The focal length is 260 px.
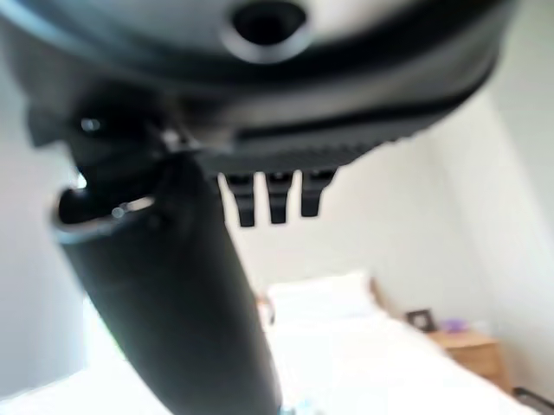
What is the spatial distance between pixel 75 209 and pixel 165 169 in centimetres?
2.4

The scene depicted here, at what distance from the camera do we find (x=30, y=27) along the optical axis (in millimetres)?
39

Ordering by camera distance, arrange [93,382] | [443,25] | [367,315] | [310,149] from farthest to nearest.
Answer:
1. [367,315]
2. [93,382]
3. [310,149]
4. [443,25]

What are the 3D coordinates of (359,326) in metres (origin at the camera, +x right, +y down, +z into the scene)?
(0.375, 0.497, 1.178)

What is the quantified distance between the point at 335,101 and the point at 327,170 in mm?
93

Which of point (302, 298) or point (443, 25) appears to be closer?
point (443, 25)

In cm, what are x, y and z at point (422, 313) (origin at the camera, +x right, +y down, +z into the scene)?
(90.9, 60.4, 162.5)

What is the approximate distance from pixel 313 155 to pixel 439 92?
1.24 inches

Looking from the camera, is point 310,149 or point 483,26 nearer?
point 483,26

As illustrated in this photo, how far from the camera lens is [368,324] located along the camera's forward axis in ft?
3.86

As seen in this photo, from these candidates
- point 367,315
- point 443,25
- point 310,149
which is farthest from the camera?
point 367,315

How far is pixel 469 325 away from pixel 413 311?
34.8cm

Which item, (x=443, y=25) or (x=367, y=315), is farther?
(x=367, y=315)

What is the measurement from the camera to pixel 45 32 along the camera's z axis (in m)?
0.04

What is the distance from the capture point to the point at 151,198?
60 millimetres

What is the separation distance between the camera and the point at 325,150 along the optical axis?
0.229 ft

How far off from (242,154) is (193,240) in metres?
0.03

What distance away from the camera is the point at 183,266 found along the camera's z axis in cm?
6.5

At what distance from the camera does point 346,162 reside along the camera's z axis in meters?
0.08

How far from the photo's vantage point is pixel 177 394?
3.16 inches

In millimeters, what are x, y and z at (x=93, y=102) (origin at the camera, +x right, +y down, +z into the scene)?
(-35, -22, 51)

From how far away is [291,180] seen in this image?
16.1 centimetres

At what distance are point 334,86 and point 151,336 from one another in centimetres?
7.4
